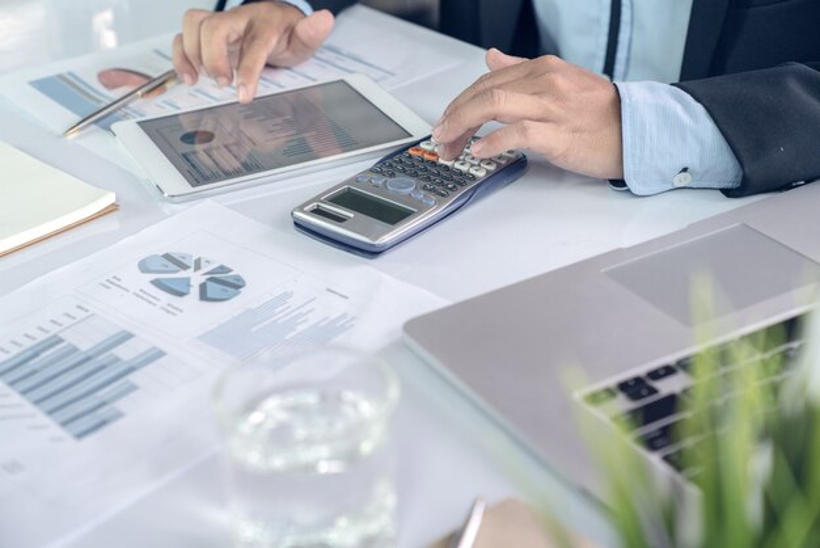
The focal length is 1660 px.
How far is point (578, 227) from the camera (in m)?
0.92
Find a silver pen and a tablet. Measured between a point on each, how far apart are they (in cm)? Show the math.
Silver pen: at (122, 101), depth ≈ 107.2 cm
Tablet: at (270, 138), depth ≈ 101.1 cm
Offset in the image plane ≈ 10.5 cm
Depth offset = 107.2 - 101.1 = 6.1 cm
Straight-line distance = √(offset in the image plane² + depth offset²) = √(10.5² + 6.1²) = 12.1 cm
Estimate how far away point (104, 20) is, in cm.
127.7
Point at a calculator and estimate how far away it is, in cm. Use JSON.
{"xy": [401, 197], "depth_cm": 92.8}
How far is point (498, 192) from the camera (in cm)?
96.2
